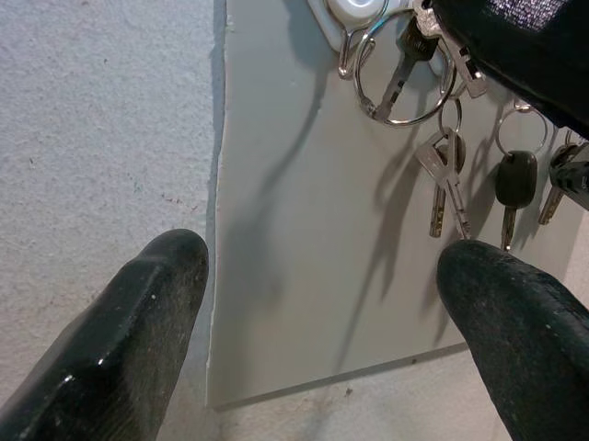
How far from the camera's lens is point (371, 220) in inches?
7.70

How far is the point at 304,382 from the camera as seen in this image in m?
0.213

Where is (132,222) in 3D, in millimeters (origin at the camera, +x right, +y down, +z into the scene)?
(-65, 0, 146)

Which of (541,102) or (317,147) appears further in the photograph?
(317,147)

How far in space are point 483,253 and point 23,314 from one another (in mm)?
157

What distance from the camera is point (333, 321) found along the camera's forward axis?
20.7 cm

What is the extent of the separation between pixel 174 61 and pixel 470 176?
169 millimetres

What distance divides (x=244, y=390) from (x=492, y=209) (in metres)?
0.182

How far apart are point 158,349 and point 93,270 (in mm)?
92

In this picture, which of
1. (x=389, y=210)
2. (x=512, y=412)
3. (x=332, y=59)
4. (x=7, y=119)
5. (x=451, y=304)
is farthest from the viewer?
(x=389, y=210)

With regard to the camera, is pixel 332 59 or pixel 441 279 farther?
pixel 332 59

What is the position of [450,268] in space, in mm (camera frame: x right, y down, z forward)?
(39, 12, 97)

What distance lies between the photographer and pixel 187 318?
0.282ft

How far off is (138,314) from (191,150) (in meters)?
0.096

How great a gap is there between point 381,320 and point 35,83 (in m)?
0.199

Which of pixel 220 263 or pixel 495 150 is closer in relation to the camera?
pixel 220 263

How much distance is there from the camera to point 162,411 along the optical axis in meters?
0.075

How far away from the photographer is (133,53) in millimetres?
130

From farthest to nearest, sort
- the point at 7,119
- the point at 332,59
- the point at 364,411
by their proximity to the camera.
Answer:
the point at 364,411
the point at 332,59
the point at 7,119

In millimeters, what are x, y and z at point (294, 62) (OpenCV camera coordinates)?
(-2, -65, 153)

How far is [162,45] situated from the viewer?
0.436 ft

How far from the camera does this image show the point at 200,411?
0.187 meters

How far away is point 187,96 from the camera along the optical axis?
5.54 inches
